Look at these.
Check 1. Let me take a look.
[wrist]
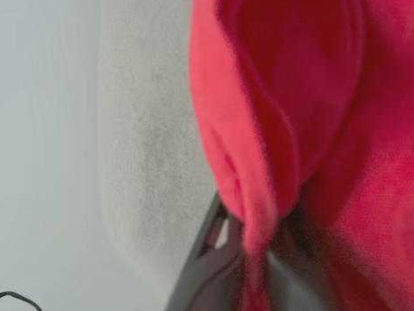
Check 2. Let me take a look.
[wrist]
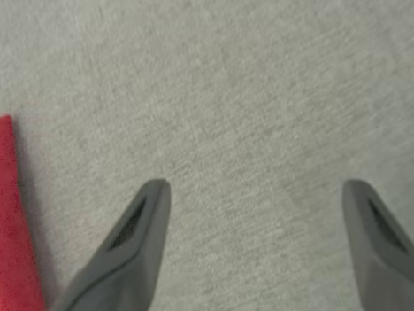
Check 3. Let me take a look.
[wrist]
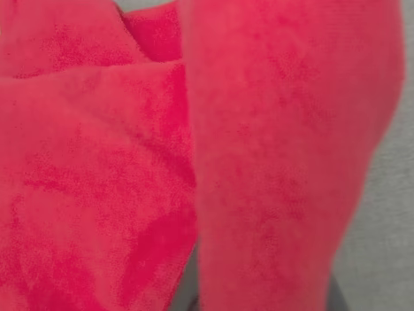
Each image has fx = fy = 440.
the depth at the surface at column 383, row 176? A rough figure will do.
176 mm.
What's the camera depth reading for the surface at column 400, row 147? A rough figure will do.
177 mm.
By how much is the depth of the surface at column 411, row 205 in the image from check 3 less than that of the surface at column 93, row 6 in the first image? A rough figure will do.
727 mm.
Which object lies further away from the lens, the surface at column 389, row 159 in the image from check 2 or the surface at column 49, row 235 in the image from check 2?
The surface at column 49, row 235 in the image from check 2.
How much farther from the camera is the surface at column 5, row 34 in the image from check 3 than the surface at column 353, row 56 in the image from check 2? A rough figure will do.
43 mm.
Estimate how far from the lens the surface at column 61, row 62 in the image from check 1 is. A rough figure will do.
893 mm.
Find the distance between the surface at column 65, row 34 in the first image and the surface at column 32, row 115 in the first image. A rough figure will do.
197 mm.
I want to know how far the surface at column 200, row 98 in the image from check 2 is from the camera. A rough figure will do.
182 mm.
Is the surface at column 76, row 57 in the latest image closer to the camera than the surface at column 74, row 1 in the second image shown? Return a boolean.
True
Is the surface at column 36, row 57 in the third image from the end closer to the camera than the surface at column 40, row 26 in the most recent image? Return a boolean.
False
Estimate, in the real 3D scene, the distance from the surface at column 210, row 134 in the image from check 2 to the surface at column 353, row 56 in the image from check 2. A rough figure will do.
63 mm.
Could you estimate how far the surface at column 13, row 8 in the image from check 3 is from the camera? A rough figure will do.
204 mm.
